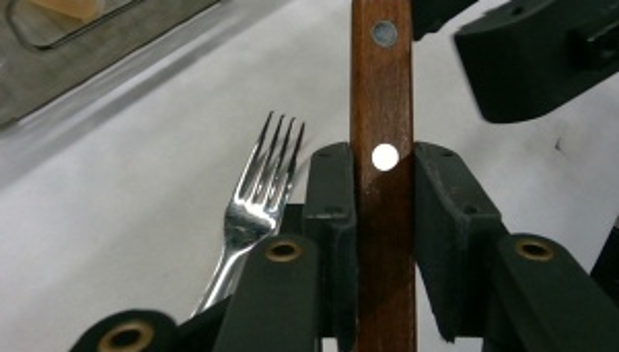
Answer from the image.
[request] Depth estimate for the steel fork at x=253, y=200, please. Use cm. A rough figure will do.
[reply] roughly 21 cm
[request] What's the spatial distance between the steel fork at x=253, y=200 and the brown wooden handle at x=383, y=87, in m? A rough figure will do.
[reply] roughly 0.13 m
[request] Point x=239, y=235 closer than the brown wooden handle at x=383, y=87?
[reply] no
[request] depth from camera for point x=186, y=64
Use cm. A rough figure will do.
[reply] roughly 24 cm
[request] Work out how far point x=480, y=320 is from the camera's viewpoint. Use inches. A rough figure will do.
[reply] roughly 3 in
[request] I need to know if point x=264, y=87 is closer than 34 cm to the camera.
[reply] yes
